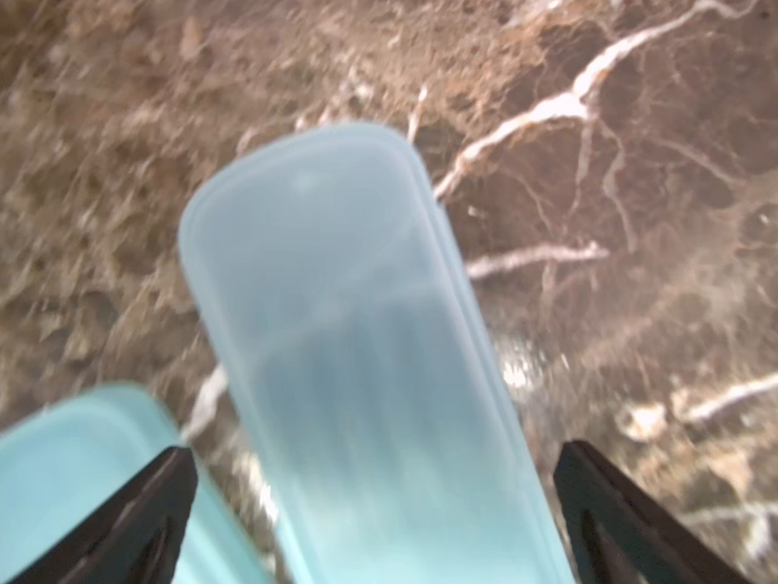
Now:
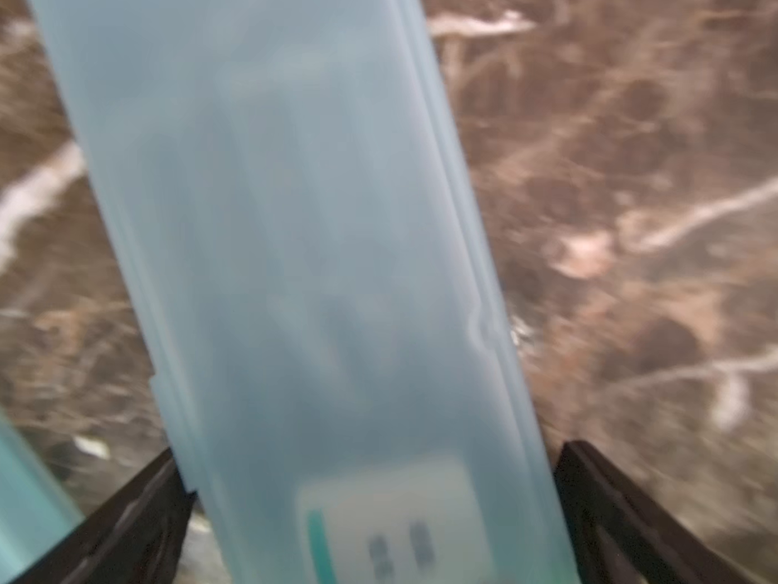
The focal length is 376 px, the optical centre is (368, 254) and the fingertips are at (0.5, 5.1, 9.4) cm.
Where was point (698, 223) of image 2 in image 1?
[733, 400]
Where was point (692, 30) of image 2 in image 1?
[728, 257]
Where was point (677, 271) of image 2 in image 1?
[717, 436]
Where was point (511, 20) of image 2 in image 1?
[592, 249]
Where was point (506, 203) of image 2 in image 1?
[586, 383]
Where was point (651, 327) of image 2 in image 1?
[696, 478]
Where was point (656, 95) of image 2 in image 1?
[700, 304]
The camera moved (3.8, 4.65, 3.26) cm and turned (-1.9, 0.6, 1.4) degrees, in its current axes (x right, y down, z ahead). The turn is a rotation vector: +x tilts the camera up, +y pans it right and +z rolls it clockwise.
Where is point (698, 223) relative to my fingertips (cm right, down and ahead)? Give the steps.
In image 1: (733, 400)
Lens distortion: small, but non-square pixels can throw off triangulation
Depth ≈ 9.8 cm
Right of the camera = (x - centre x) * depth / focal length = (698 - 368) * 9.8 / 376 = 8.6 cm
Down from the camera = (y - centre y) * depth / focal length = (223 - 254) * 9.8 / 376 = -0.8 cm
Offset = (right, down, depth) - fingertips = (8.6, -0.8, 9.8) - (0.5, 5.1, 9.4) = (8.1, -5.9, 0.4) cm
Between the fingers? no
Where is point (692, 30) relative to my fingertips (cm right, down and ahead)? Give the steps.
In image 1: (728, 257)
Lens distortion: small
Without the rotation = (728, 257) rotated by (1.9, -0.6, -1.4) degrees = (721, 236)
Parallax in y = 236 - 30 = 206 px
Pixels from centre = 236 - 254 = -18 px
Depth = (focal length * move down - pixels from centre * move ahead) / parallax = (376 * 4.65 - (-18) * 3.26) / 206 = (1748.4 - (-58.68)) / 206 = 1807.08 / 206 = 8.8 cm
Right of the camera ≈ 7.6 cm
Down from the camera ≈ -4.9 cm
Offset = (right, down, depth) - fingertips = (7.6, -4.9, 8.8) - (0.5, 5.1, 9.4) = (7.1, -10.0, -0.6) cm
Between the fingers? no
